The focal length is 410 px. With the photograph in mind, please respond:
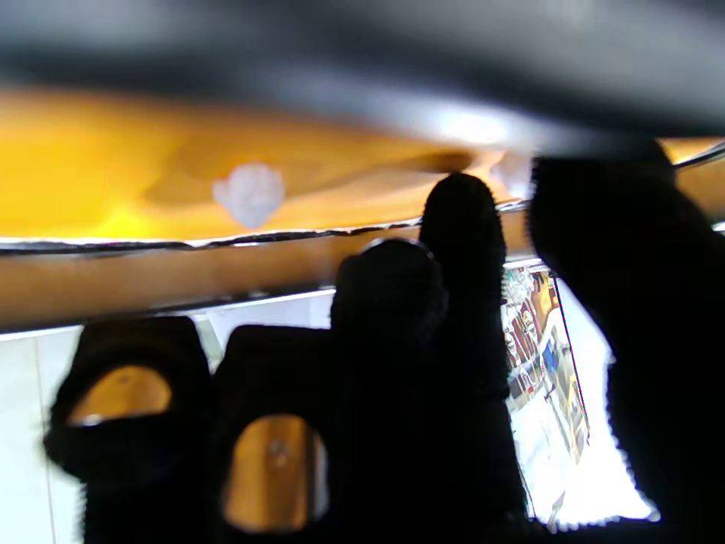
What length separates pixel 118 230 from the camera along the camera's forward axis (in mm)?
92

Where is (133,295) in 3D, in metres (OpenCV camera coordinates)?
(-0.060, 0.006, 0.102)

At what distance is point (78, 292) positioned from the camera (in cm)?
9.3

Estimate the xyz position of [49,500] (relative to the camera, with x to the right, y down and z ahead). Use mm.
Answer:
(-261, 191, 322)

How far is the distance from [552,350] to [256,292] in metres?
2.343

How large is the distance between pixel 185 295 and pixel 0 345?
0.319 meters

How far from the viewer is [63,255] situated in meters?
0.092

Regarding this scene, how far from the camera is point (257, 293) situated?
0.410 feet

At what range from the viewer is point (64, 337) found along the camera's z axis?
0.344 meters

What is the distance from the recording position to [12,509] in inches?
11.88

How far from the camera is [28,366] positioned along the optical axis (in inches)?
12.64

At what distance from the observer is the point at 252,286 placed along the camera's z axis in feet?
0.404

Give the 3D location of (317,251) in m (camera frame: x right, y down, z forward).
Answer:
(-0.015, -0.007, 0.133)

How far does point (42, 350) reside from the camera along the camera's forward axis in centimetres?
33.1
